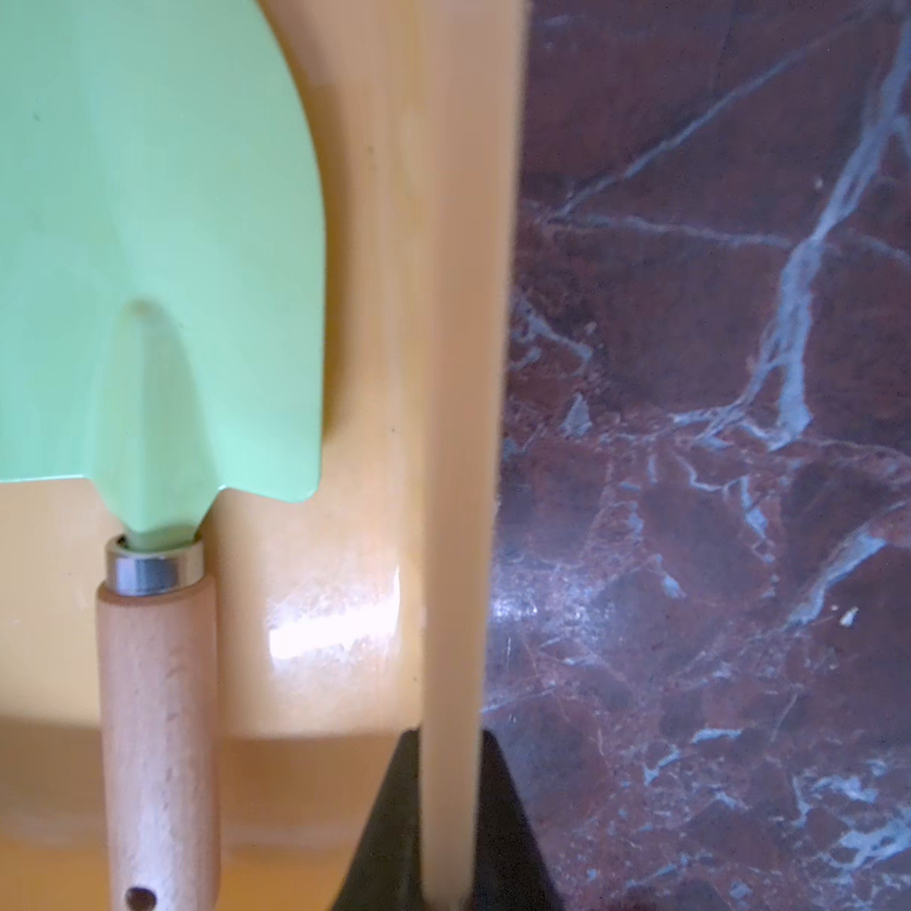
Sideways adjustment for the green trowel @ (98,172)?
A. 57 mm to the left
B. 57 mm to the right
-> A. 57 mm to the left
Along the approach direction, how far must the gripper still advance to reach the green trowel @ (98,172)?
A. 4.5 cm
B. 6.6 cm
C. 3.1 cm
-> C. 3.1 cm
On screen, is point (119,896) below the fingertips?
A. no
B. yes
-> B. yes
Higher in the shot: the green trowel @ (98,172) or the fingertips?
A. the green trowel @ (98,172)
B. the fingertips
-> A. the green trowel @ (98,172)
